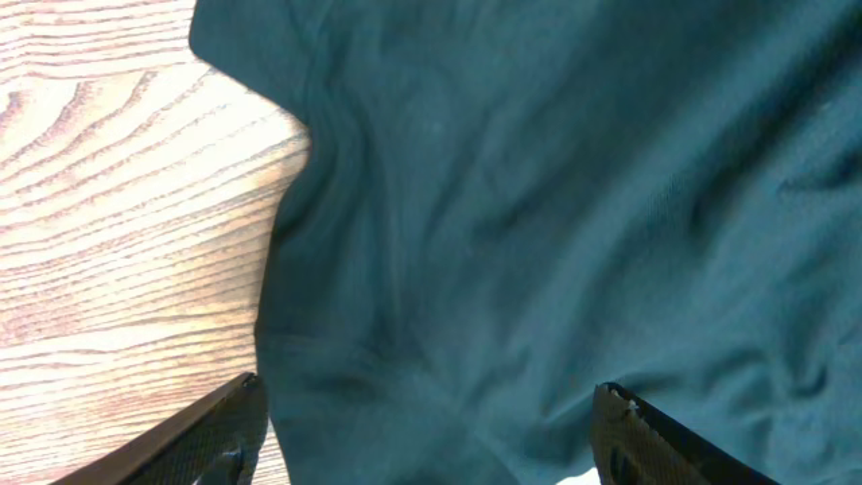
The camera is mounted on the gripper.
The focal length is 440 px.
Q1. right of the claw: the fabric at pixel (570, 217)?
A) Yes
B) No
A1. A

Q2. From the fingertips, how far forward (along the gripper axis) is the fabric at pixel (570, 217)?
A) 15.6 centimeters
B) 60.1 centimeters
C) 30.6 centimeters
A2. A

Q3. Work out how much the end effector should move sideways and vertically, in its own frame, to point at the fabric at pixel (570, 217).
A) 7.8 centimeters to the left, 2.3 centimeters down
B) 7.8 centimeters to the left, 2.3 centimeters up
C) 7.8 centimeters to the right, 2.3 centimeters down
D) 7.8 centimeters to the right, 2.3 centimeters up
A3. C

